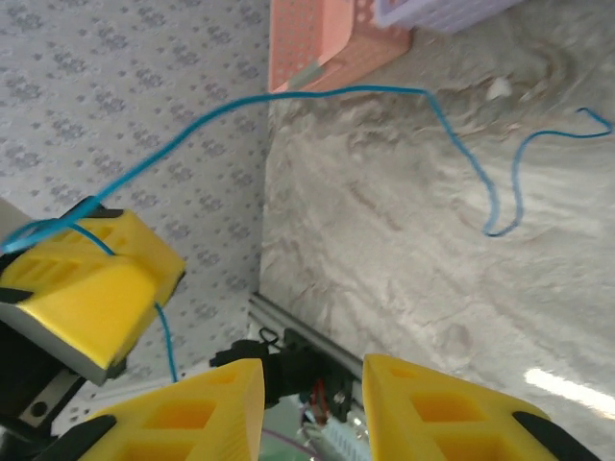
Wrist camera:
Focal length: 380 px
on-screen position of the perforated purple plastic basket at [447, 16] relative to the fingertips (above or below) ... above
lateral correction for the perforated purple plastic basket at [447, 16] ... right
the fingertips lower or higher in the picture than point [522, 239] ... lower
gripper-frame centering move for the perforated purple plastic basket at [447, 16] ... 4.5 inches right and 4.0 inches up
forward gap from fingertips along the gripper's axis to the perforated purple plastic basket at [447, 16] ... 11.1 inches
